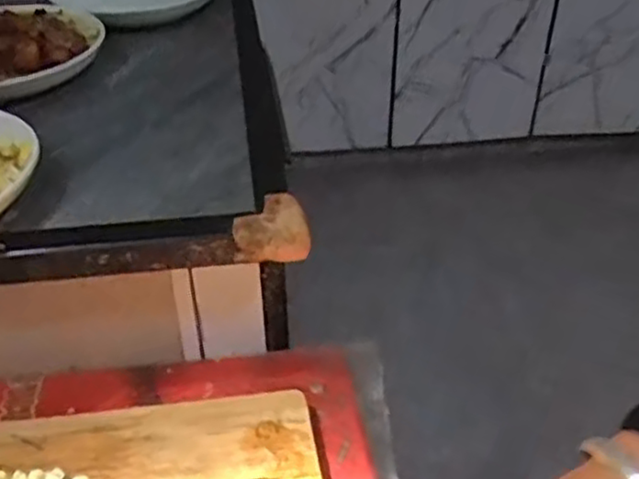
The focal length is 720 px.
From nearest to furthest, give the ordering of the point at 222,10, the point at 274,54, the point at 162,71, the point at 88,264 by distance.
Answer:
1. the point at 88,264
2. the point at 162,71
3. the point at 222,10
4. the point at 274,54

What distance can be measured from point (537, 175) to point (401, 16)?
0.594 m

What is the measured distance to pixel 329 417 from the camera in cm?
52.3

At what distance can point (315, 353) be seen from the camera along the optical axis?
0.576 meters

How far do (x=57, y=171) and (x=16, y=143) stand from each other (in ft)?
0.113

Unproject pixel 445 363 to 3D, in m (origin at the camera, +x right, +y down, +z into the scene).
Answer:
(0.290, 0.286, 1.666)

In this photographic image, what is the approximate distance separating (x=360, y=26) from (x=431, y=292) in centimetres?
71.7

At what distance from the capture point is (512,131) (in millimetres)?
2217

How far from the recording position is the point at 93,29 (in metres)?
0.699

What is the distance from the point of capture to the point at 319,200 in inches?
76.43

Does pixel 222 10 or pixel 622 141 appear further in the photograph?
pixel 622 141

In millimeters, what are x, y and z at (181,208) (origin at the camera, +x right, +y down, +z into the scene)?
(-97, -22, 501)

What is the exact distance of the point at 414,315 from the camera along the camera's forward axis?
1702 millimetres

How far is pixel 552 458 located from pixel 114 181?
129.1cm

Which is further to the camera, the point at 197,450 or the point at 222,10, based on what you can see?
the point at 222,10

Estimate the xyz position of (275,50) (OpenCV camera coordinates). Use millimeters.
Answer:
(-118, -508, 1924)

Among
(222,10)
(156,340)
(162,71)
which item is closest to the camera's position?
(156,340)

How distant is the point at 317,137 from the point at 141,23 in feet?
4.482

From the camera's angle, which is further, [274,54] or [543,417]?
[274,54]

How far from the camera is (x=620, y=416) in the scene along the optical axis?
5.103 feet

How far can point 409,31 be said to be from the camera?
187.4cm

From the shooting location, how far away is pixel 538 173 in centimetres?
202.8

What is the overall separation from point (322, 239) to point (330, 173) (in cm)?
26.8
